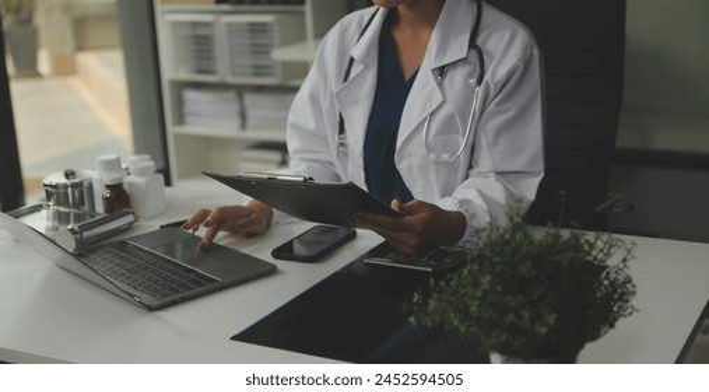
Q1. As seen in the photo, which lies farther from the camera: the clipboard @ <308, 198> or the pill bottle with white cap @ <146, 189>? Use a full sentence.
A1. Ranking the clipboard @ <308, 198> and the pill bottle with white cap @ <146, 189> by depth, the farther comes out as the pill bottle with white cap.

Q2. As seen in the photo, which lies farther from the camera: the laptop keyboard @ <146, 270> or the surface at <534, 286>? Use a full sentence.
A2. Ranking the laptop keyboard @ <146, 270> and the surface at <534, 286> by depth, the farther comes out as the laptop keyboard @ <146, 270>.

Q3. As seen in the photo, which lies farther from the camera: the clipboard clip @ <277, 177> or the surface at <340, 35>? Use a full sentence.
A3. Ranking the clipboard clip @ <277, 177> and the surface at <340, 35> by depth, the farther comes out as the surface at <340, 35>.

Q4. As seen in the photo, which lies farther from the camera: the surface at <681, 276> or the surface at <428, 13>? Use a full sentence.
A4. Ranking the surface at <681, 276> and the surface at <428, 13> by depth, the farther comes out as the surface at <428, 13>.

Q5. please estimate depth for the black smartphone @ <313, 244>
(Unit: m) A rough figure will do. Use a full sentence.
A5. The picture puts the black smartphone @ <313, 244> at a depth of 2.0 m.

Q6. How far is it from the black smartphone @ <313, 244> over to the surface at <681, 276> in m? A rough figure will do. Use a full sentence.
A6. Going straight from the black smartphone @ <313, 244> to the surface at <681, 276> covers 0.6 m.

